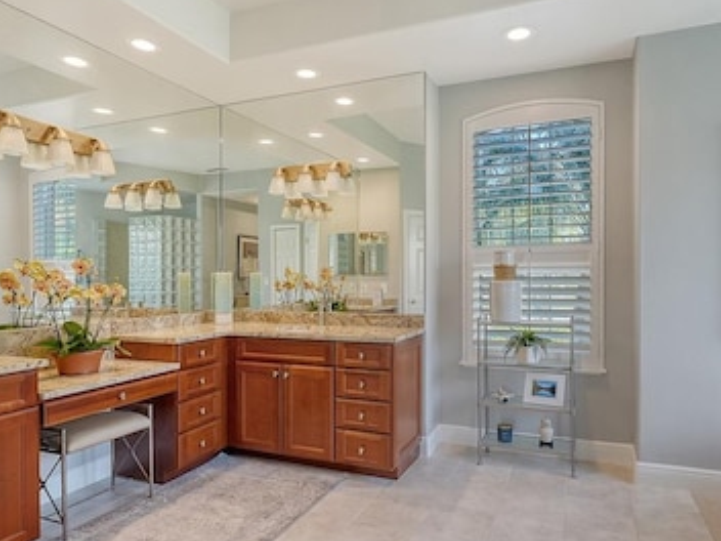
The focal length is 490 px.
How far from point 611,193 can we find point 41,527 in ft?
12.8

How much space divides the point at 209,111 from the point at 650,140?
3270 mm

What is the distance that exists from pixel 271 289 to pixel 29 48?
2.17 metres

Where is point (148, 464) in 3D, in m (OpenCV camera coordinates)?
(-1.29, 1.20, 3.09)

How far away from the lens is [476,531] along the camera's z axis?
8.01 feet

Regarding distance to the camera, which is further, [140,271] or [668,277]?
[140,271]

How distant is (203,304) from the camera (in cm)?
421

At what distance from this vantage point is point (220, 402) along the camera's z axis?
3475 mm

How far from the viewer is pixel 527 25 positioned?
108 inches

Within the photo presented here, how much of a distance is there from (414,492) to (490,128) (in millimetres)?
2580

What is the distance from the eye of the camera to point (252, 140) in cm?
414

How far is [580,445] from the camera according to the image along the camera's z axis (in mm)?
3316

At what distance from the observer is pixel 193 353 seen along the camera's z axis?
10.7 feet

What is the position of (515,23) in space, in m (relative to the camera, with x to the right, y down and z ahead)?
(0.89, -1.40, 2.73)

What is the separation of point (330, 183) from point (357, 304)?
0.98 m

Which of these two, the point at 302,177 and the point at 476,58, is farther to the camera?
the point at 302,177

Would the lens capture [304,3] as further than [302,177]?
No

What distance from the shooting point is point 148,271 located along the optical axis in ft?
12.7

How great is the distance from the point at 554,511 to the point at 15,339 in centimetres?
315

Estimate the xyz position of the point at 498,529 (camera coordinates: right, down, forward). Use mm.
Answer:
(727, 1345, 2453)

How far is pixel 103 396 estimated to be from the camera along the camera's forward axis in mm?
2639
